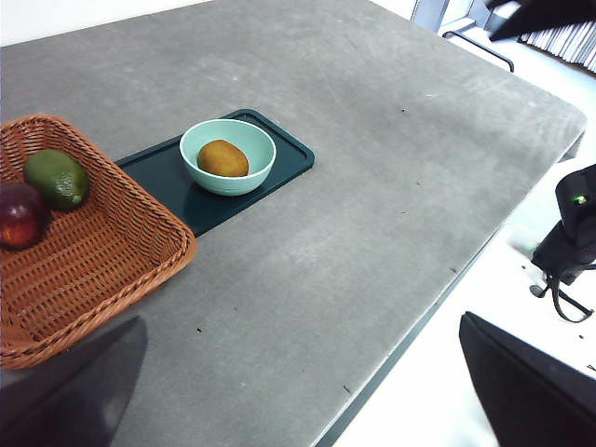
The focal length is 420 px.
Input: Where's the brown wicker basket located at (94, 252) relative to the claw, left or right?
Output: Left, I think.
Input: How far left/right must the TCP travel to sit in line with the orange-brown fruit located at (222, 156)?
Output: Estimate: 106 mm left.
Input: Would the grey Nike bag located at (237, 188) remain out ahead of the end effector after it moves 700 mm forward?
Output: I don't see a grey Nike bag.
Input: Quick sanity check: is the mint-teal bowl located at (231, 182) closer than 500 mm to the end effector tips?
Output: Yes.
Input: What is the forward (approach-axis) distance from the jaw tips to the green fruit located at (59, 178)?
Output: The green fruit located at (59, 178) is 339 mm ahead.
